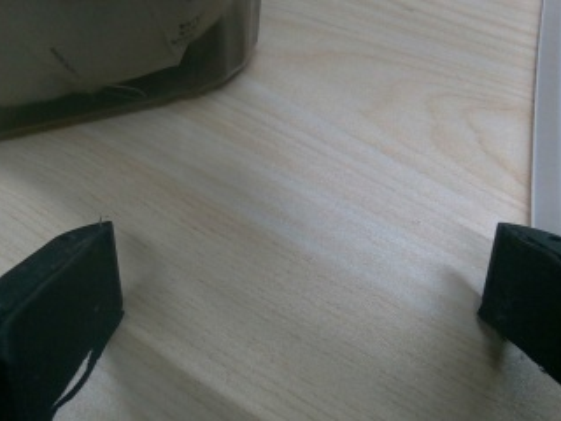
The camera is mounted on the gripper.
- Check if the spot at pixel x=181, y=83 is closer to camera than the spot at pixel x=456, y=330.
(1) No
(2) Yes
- (1) No
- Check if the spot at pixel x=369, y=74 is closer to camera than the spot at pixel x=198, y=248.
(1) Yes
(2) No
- (2) No
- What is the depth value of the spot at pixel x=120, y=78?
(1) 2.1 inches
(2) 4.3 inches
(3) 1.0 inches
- (2) 4.3 inches
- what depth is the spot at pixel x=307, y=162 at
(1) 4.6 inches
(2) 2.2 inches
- (1) 4.6 inches
